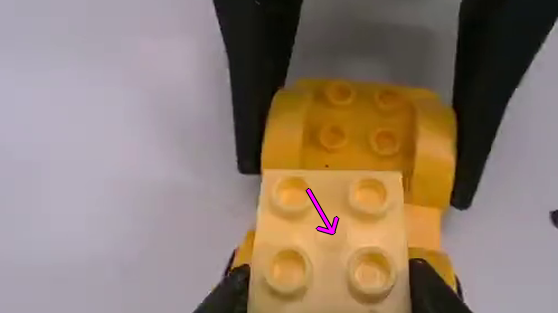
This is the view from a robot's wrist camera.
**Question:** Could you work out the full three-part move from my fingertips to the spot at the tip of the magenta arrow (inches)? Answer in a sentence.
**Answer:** To bring the fingertips to the spot at the tip of the magenta arrow, the gripper must move 0.0 inches to the right, 0.5 inches up and 0.1 inches forward.

